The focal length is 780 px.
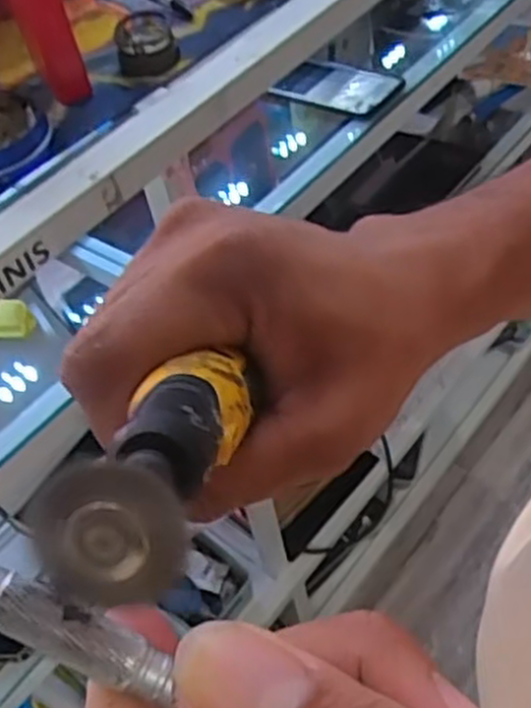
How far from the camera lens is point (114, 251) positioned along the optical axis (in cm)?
69.5

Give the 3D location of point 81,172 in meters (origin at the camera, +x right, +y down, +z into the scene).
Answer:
(-0.103, -0.102, 0.444)

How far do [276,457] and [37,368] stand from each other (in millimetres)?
761

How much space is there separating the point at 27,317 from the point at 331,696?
1.862 ft

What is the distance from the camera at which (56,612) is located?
124 mm

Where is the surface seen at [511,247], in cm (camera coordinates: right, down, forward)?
(8.6, -3.7, 26.6)

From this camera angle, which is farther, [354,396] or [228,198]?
[228,198]

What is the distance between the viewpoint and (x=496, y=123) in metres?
1.312

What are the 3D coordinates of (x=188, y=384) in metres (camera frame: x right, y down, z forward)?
(-0.017, 0.007, 0.172)

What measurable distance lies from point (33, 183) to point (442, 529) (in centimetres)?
110.4

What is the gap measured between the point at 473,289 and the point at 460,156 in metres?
1.166

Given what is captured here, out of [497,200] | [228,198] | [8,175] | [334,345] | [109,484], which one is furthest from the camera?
[228,198]

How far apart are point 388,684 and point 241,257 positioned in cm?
11.1

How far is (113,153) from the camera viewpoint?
452 millimetres

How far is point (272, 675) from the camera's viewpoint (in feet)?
0.400

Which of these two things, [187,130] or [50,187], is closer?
[50,187]

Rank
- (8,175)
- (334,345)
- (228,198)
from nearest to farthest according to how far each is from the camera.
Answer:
(334,345)
(8,175)
(228,198)

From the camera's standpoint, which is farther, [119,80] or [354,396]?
[119,80]

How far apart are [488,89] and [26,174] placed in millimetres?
908

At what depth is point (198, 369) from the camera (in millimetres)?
182

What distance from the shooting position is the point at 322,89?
79.6 cm

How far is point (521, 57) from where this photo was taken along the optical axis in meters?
1.191

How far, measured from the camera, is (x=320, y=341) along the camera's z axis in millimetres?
207
